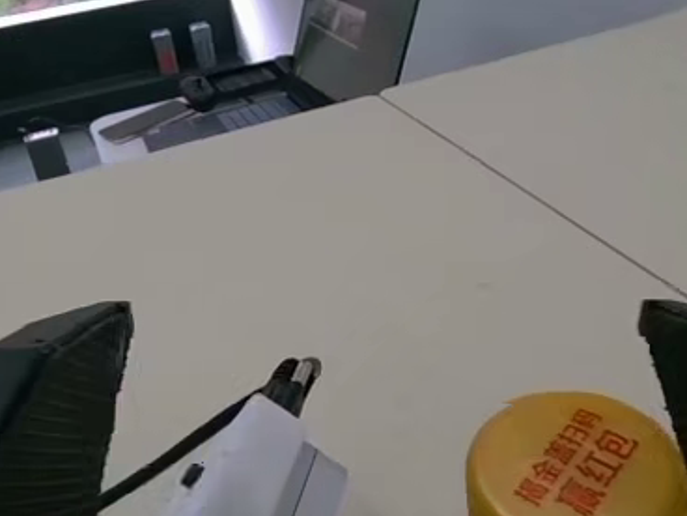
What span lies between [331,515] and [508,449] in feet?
0.161

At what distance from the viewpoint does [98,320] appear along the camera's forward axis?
89 mm

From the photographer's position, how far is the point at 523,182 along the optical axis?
19.35 inches

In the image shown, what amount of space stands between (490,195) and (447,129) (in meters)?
0.113

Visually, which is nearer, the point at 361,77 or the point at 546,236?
the point at 546,236

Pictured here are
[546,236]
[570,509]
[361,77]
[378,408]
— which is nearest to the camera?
[570,509]

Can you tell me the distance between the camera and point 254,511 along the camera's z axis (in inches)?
5.05

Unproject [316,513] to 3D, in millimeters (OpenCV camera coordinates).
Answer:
(-5, 48, 137)

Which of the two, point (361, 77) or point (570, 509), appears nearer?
point (570, 509)

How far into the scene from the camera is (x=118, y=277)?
0.446 meters

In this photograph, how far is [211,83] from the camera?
0.966 meters

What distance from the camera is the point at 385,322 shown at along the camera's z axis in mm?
382

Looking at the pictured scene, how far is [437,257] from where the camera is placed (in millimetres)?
430

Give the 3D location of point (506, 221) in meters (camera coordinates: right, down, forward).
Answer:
(0.100, -0.022, 0.454)

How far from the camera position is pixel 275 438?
13.8 centimetres

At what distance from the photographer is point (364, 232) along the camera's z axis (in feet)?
1.515

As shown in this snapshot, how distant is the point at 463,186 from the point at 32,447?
0.450 m

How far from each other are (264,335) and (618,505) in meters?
0.299

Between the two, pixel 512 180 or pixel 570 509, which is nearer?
pixel 570 509

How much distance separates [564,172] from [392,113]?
0.183m

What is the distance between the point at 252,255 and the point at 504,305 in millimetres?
158

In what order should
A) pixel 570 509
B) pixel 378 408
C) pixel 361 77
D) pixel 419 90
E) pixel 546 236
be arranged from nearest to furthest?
1. pixel 570 509
2. pixel 378 408
3. pixel 546 236
4. pixel 419 90
5. pixel 361 77

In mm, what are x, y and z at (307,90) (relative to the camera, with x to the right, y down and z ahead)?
(-46, -212, 928)
